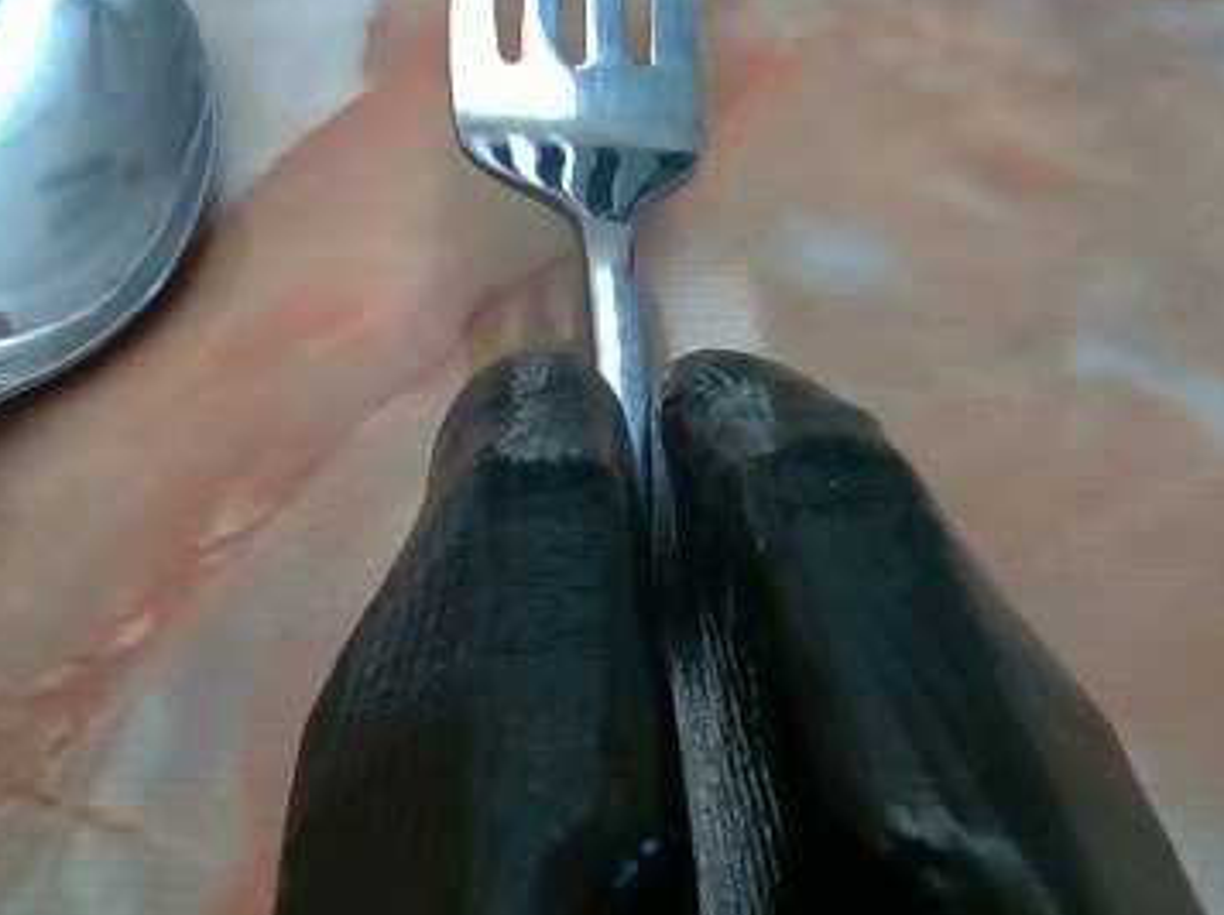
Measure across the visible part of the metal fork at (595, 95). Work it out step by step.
True size ≈ 2.7 cm
Endpoints: (455, 103), (701, 90)
Size in the image = √((701 − 455)² + (103 − 90)²) = 246 px
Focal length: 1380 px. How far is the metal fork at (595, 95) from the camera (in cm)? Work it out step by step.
Depth = focal length × true size / size in the image = 1380 × 2.7 / 246 = 15.1 cm
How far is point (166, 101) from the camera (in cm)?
14.1
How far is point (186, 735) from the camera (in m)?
0.106
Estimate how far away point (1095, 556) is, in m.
0.112
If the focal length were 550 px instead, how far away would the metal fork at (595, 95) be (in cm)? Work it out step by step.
Depth = focal length × true size / size in the image = 550 × 2.7 / 246 = 6.0 cm
